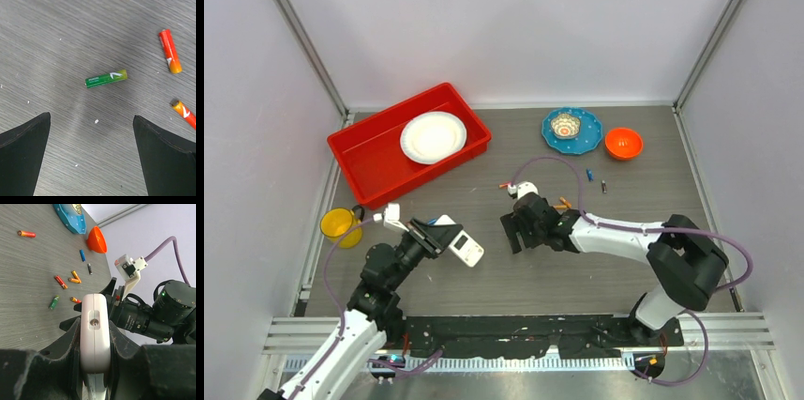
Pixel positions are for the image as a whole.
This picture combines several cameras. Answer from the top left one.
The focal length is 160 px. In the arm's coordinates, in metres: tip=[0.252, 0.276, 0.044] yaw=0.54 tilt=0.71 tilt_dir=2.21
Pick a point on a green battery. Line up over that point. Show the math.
Green battery: pixel (106, 78)
Where the gripper would land: (93, 109)
Gap right in the picture ≈ 0.013 m
Gap up in the picture ≈ 0.035 m
Picture right, in the arm's axes = (cos(yaw), sin(yaw)) = (cos(0.54), sin(0.54)) = (0.858, 0.514)
Picture up, in the arm's axes = (-sin(yaw), cos(yaw)) = (-0.514, 0.858)
Move = gap right × picture right + gap up × picture up = 0.013 × (0.858, 0.514) + 0.035 × (-0.514, 0.858) = (-0.007, 0.037) m
Target = tip + move = (0.252, 0.276) + (-0.007, 0.037) = (0.245, 0.313) m
Length of the move = √((-0.007)² + 0.037²) = 0.038 m
Lined up already (within 0.02 m)? 0.038 ≥ 0.02, so no
